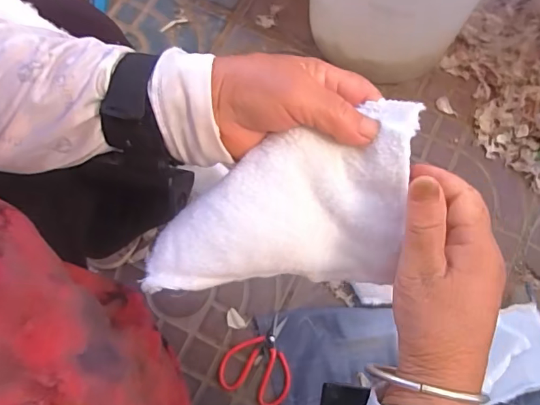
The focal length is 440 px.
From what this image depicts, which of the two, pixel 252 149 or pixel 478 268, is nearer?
pixel 478 268

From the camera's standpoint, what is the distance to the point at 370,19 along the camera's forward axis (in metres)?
0.625

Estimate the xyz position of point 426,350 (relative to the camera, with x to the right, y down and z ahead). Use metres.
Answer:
(0.077, 0.073, 0.211)

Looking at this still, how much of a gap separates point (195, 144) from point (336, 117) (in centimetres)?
8.5

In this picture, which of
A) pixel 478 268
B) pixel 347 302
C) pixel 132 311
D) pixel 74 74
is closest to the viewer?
pixel 478 268

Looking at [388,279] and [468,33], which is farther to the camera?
[468,33]

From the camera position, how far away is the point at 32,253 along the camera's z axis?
0.252 m

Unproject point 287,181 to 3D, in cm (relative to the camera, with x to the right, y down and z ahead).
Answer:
(1.1, -1.2, 25.8)

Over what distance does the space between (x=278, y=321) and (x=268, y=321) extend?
0.051 feet

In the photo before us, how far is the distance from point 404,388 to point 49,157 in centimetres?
24.5

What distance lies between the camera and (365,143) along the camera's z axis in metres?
0.245

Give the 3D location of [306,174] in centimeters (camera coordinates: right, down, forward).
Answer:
(2.2, -1.6, 25.8)

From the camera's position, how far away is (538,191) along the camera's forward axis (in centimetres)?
68.8

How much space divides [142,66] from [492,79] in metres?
0.671

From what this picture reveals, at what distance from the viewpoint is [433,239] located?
0.219 m

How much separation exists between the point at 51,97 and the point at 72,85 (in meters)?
0.013

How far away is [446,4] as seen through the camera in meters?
0.557

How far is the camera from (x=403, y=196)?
0.242 metres

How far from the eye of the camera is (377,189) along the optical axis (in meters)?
0.249

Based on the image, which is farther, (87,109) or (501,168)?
(501,168)

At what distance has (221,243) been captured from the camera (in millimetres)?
267

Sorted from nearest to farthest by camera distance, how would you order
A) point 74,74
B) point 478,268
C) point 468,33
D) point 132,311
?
point 478,268 < point 74,74 < point 132,311 < point 468,33

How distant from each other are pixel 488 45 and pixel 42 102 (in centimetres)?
74.8
